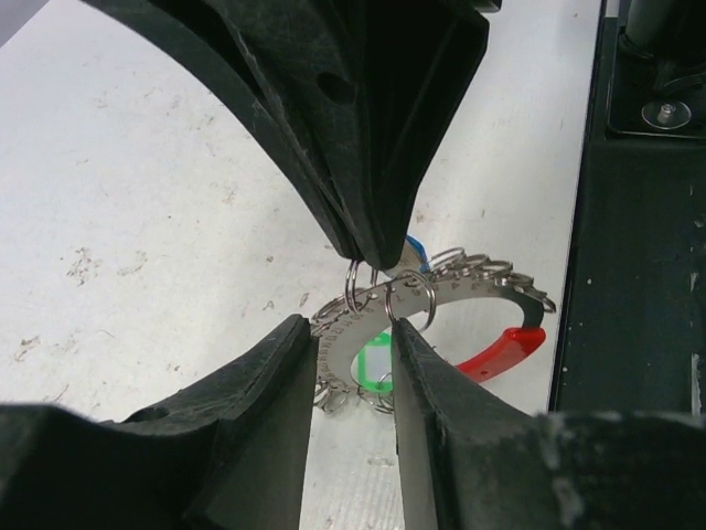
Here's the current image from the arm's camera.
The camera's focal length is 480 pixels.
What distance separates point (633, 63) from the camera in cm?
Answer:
35.3 centimetres
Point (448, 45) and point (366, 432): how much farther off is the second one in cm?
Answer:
13.9 centimetres
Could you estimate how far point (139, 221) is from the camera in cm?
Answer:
39.0 centimetres
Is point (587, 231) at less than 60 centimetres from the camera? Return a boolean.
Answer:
true
